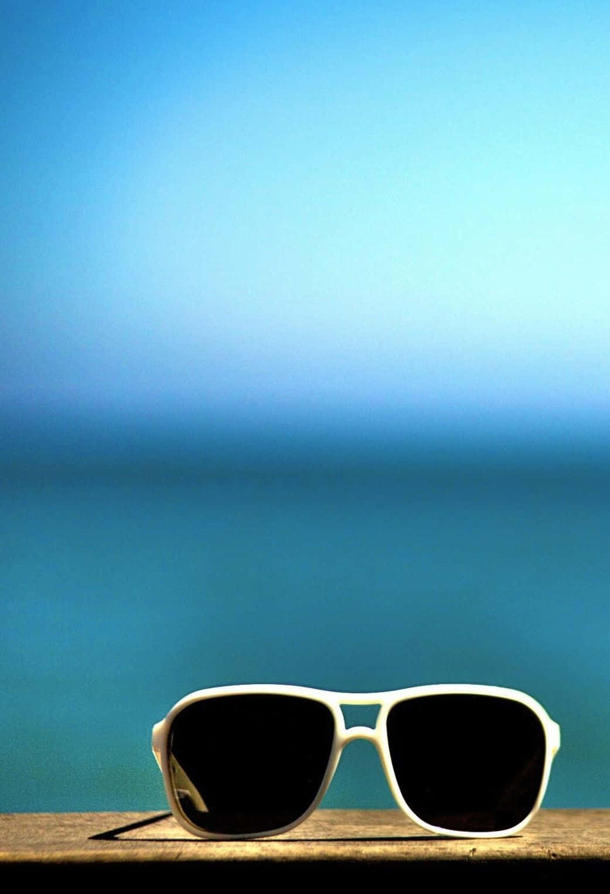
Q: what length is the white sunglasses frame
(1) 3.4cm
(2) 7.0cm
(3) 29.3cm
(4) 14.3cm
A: 4
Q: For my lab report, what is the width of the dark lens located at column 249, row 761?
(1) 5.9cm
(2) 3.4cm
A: 1
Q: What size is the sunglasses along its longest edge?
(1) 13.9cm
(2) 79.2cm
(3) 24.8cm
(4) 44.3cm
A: 1
